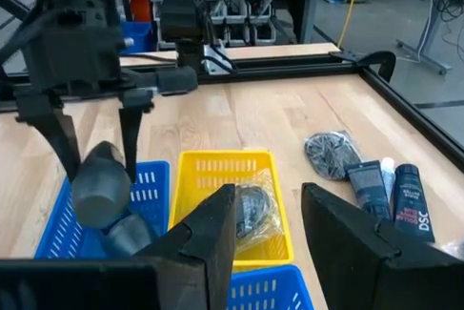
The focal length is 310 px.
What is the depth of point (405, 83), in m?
2.56
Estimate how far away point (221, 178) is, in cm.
39.3
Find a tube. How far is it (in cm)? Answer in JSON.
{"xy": [364, 175], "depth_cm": 39.6}
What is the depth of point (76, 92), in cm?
22.9
